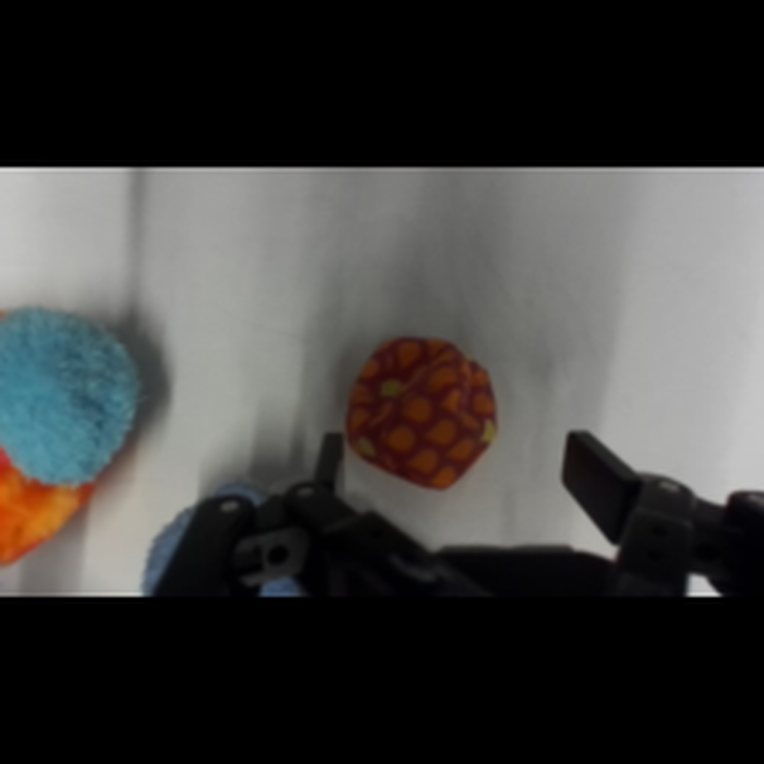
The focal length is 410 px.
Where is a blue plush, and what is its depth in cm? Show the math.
Location: (66, 387)
Endpoints: (69, 315), (69, 482)
Apparent size = 482 − 315 = 167 px
Real size ≈ 6.6 cm
Depth = focal length × real size ÷ apparent size = 410 × 6.6 ÷ 167 = 16.2 cm
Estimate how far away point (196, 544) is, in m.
0.089
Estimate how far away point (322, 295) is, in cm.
20.9
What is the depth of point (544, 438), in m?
0.221
